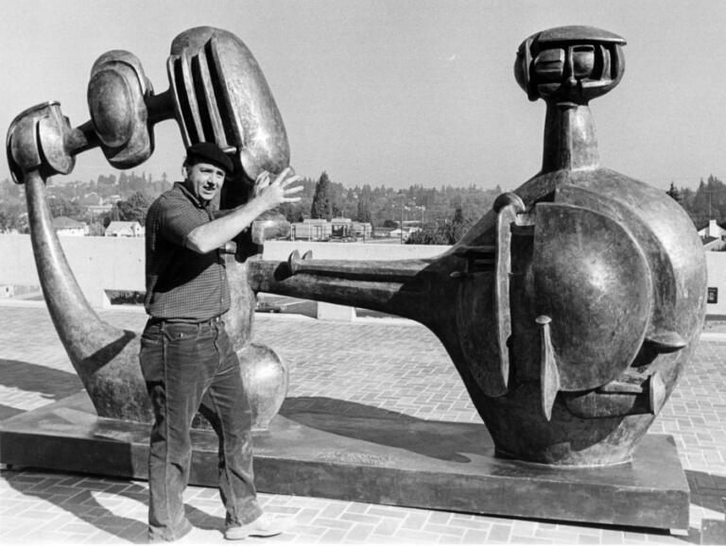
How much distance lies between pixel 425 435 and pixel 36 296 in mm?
28097

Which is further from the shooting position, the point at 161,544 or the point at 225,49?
the point at 225,49

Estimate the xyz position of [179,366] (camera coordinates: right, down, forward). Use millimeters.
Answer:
(-863, 437, 4035)

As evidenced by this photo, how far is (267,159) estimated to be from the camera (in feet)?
18.1

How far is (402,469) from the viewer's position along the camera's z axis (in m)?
4.79

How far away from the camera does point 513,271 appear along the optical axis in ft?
15.0

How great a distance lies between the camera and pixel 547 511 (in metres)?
4.54

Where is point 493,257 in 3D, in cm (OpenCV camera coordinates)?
(71, -9, 469)

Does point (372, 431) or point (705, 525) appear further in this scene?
point (372, 431)

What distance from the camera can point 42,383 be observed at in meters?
8.62

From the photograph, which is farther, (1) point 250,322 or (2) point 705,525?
(1) point 250,322

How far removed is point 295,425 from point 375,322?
7306 millimetres

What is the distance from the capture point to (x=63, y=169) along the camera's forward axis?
19.9ft

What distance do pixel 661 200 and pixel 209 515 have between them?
9.81 feet

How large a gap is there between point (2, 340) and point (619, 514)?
9168 millimetres

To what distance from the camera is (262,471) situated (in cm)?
504

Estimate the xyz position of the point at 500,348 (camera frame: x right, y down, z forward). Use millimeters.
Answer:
(719, 393, 4492)

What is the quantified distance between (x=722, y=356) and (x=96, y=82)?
7.96 metres

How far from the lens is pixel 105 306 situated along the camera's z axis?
47.2ft

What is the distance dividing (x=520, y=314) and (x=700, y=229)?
162 ft

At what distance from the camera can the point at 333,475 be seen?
16.1 feet
